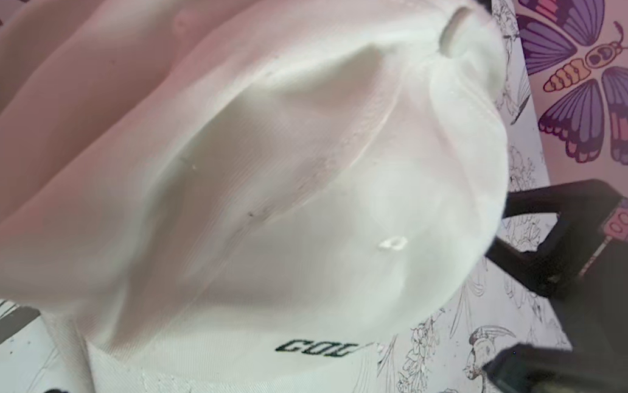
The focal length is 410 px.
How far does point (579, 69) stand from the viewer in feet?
2.020

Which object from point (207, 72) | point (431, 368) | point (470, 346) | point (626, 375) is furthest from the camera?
point (470, 346)

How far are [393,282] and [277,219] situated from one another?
0.041 metres

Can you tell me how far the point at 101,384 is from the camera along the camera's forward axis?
155mm

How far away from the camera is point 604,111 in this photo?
0.610m

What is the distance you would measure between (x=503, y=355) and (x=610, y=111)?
0.574 meters

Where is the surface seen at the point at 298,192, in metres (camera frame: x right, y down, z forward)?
(-0.005, -0.001, 0.102)

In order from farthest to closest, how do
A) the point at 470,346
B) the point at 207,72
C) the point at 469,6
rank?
the point at 470,346 → the point at 469,6 → the point at 207,72

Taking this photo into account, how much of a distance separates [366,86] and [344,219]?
3.2 centimetres

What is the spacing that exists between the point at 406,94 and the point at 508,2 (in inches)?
22.22

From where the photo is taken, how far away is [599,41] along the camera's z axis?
59.5 cm

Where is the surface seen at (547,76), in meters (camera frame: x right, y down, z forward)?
(0.327, -0.162, 0.639)

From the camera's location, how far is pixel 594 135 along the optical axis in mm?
623

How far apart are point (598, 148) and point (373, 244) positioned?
63.2 centimetres

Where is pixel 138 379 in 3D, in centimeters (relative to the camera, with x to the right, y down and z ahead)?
(-7.5, 7.2, 16.6)

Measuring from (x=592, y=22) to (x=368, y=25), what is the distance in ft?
2.047

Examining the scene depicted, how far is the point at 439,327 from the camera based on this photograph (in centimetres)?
35.5

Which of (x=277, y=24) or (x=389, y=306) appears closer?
(x=277, y=24)

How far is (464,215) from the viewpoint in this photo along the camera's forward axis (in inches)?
4.98

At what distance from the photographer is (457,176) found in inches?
4.89

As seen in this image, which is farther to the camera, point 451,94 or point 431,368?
point 431,368

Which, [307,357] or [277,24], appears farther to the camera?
[307,357]

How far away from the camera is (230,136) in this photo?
9.7cm
